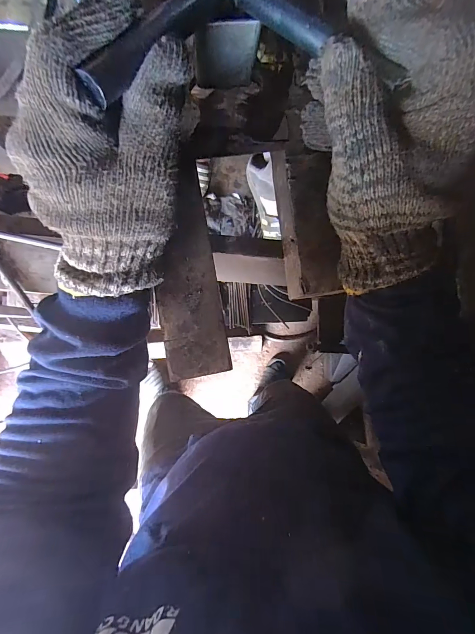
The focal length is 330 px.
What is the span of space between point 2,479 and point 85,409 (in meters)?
0.07

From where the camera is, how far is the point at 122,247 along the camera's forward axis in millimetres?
195

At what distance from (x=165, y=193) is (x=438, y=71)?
0.15 meters

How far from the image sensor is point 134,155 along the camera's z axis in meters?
0.17

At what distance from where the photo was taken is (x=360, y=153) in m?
0.18

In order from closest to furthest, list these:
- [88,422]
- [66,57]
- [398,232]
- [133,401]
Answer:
[66,57], [398,232], [88,422], [133,401]

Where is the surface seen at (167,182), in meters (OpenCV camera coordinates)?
(-0.039, -0.075, 0.185)

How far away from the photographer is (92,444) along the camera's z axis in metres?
0.24

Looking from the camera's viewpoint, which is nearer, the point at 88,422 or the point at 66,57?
the point at 66,57

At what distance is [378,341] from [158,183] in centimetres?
19.5

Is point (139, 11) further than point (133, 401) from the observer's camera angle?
No

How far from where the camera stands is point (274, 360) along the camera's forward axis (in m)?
1.26

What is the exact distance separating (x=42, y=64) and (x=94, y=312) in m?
0.13

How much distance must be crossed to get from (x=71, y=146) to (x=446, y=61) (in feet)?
0.60

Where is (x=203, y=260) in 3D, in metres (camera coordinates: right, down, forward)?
(-0.026, -0.044, 0.258)

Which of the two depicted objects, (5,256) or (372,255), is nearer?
(372,255)

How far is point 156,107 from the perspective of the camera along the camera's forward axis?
16.6 cm

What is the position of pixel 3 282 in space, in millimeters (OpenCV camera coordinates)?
(-197, -29, 279)

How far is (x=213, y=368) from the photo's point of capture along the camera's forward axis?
257 millimetres

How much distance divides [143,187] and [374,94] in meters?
0.13

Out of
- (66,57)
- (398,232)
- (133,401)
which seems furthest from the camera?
(133,401)

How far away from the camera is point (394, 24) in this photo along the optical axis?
0.540 feet

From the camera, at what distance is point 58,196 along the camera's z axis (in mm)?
172
